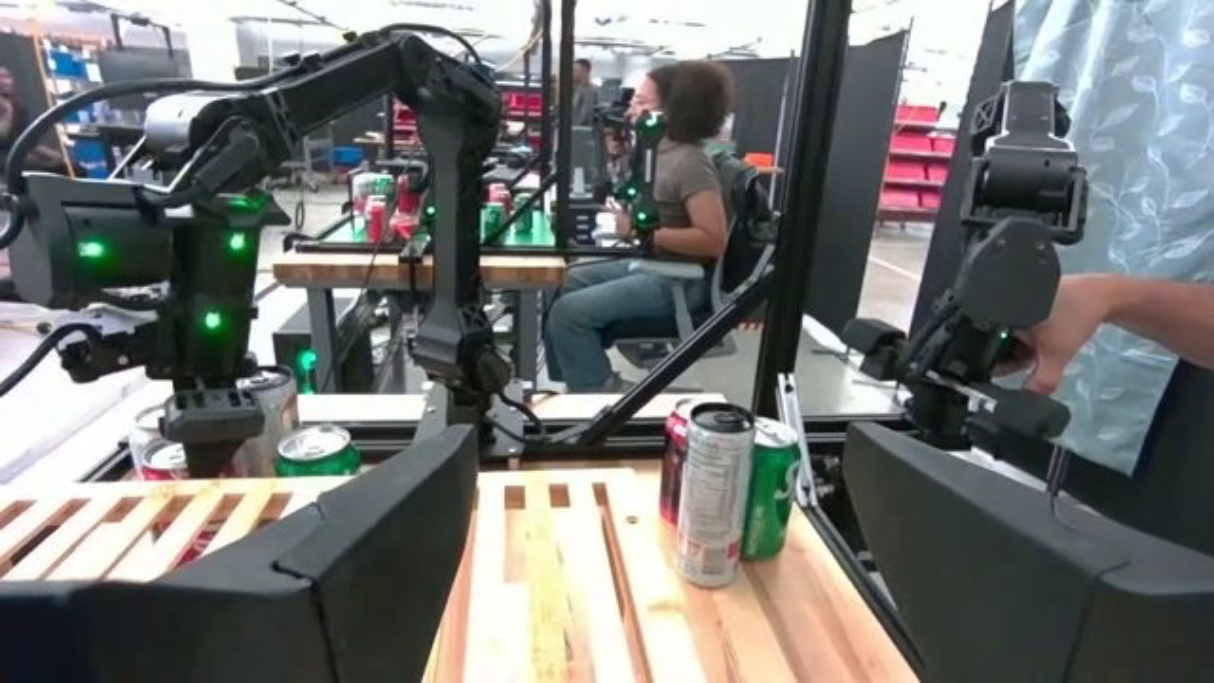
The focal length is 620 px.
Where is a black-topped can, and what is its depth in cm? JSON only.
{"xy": [714, 467], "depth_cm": 50.8}
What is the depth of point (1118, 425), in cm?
215.0
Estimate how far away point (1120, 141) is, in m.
2.10
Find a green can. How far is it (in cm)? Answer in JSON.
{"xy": [778, 454], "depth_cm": 54.9}
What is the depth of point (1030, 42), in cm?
242.7
